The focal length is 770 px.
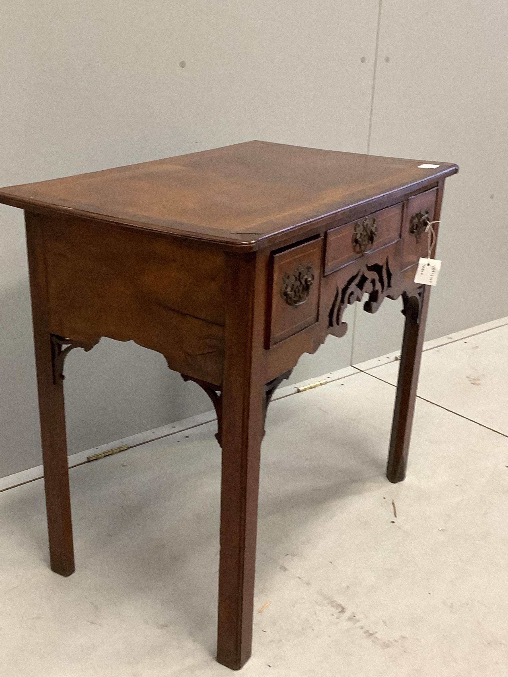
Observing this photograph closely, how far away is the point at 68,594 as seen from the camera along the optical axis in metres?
1.54

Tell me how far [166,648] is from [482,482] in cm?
96

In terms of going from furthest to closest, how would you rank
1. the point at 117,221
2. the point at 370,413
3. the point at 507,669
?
the point at 370,413 > the point at 507,669 > the point at 117,221

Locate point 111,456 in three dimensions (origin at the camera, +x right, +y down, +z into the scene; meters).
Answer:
(-0.38, 0.31, 2.03)

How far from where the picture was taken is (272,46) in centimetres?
204

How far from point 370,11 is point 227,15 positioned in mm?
519

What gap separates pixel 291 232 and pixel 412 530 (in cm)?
93

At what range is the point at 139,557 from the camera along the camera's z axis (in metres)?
1.66

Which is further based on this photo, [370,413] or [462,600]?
[370,413]

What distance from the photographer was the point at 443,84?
2515 mm

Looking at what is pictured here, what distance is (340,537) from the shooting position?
1.75 meters

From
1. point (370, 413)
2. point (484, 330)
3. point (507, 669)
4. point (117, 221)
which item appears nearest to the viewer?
point (117, 221)

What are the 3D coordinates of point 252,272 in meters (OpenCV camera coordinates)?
(0.00, -0.10, 1.12)

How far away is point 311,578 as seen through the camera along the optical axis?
162 cm

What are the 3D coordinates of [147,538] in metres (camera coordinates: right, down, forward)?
(-0.24, 0.45, 1.72)

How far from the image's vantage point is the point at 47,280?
1381 millimetres

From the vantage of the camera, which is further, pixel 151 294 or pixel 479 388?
pixel 479 388

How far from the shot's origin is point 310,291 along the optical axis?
1.30 m

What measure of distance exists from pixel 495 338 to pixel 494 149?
70cm

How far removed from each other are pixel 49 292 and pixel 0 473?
71 cm

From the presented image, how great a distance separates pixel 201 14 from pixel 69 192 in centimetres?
79

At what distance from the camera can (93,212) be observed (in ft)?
3.96
